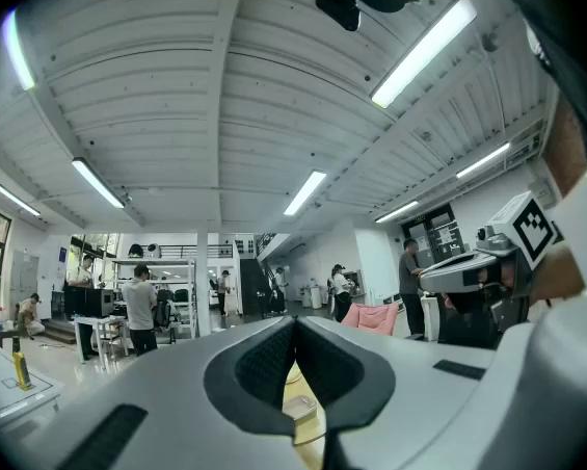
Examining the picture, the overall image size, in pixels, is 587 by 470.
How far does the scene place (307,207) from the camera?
3.649m

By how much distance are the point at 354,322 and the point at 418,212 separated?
4.353m

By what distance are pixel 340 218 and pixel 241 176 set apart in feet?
9.890

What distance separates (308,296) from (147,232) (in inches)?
190.06

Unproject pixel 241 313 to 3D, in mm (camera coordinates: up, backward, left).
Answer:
(-2570, -4677, 1699)

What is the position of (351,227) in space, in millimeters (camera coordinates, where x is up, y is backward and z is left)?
(210, -4032, -1543)

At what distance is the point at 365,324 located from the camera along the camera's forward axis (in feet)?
4.904

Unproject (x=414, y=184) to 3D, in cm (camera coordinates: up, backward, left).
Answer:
(116.1, -300.0, -274.2)

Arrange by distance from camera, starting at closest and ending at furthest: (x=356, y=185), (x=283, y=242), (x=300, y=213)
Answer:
(x=356, y=185) < (x=300, y=213) < (x=283, y=242)

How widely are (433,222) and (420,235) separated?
61.4cm

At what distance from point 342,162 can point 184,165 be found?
7.748 ft

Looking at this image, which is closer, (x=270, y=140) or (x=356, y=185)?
(x=270, y=140)

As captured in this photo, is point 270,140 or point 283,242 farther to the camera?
point 283,242

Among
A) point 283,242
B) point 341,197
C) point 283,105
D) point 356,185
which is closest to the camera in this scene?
point 283,105

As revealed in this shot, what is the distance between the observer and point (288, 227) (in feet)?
14.236

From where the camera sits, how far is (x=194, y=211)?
3.087 meters

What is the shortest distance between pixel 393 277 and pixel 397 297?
0.641 metres

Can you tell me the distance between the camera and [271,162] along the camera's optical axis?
217.2cm

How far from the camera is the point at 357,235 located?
3947 millimetres

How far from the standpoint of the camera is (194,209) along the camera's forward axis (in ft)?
9.843

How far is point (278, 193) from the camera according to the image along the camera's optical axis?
2.957 m

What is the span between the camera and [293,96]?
50.38 inches

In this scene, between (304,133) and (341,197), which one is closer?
(304,133)
